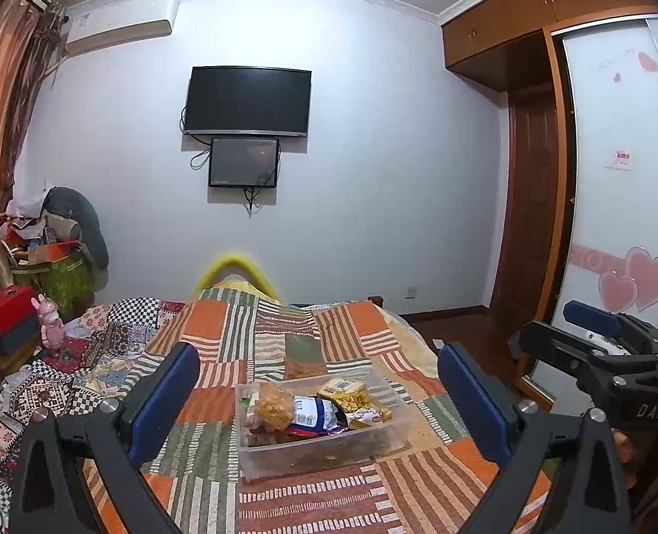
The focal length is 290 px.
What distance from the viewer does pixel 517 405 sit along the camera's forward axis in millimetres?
66

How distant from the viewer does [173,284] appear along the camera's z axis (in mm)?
1619

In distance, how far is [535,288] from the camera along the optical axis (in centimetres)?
178.6

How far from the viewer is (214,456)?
1.141 ft

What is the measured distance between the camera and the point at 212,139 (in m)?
1.426

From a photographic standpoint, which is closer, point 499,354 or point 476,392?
point 476,392

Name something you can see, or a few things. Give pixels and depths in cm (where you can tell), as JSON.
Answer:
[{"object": "clear plastic bin", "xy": [320, 452]}, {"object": "television", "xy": [247, 102], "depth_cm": 141.0}, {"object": "striped patchwork quilt", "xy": [310, 513]}, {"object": "yellow packet", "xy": [346, 391], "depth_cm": 41.9}, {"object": "orange puffed-snack bag", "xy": [275, 405], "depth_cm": 32.9}, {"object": "pink toy", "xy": [50, 318]}]

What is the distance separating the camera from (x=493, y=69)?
4.964ft

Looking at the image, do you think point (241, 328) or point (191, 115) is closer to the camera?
point (241, 328)

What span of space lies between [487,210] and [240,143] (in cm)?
197.1

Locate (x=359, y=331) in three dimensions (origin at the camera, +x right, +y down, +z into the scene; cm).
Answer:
(9.5, 20.2, 88.5)

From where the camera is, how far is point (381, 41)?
155.3 centimetres

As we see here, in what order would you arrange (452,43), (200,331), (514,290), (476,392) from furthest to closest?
(514,290), (452,43), (200,331), (476,392)

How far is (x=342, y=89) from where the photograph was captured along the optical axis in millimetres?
1593

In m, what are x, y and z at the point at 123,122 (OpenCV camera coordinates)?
(-1.254, -0.886, 1.265)

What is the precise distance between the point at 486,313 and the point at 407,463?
7.820 ft

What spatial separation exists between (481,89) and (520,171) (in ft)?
2.518

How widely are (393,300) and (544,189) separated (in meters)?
1.474
